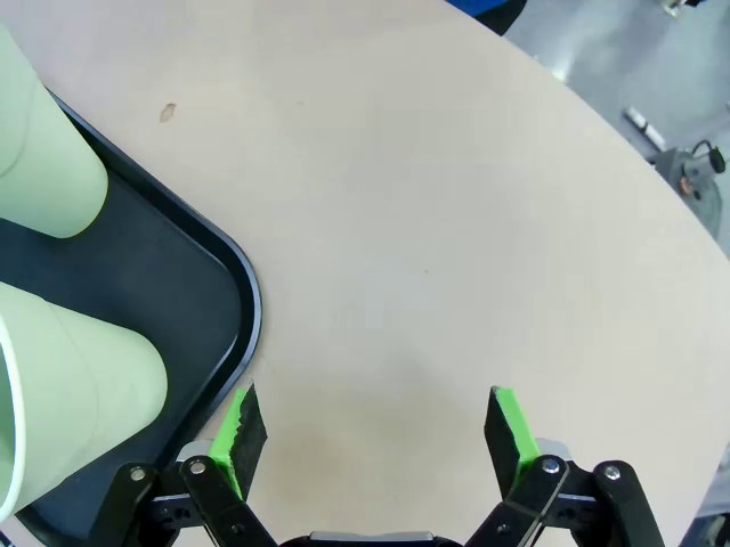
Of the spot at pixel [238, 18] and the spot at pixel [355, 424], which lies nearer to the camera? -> Looks like the spot at pixel [355, 424].
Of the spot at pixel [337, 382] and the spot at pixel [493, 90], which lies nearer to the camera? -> Looks like the spot at pixel [337, 382].
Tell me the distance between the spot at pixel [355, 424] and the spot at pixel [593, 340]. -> roughly 180 mm
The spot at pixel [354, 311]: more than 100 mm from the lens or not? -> Yes.
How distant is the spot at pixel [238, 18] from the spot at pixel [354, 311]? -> About 254 mm apart.
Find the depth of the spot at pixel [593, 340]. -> Roughly 271 mm.
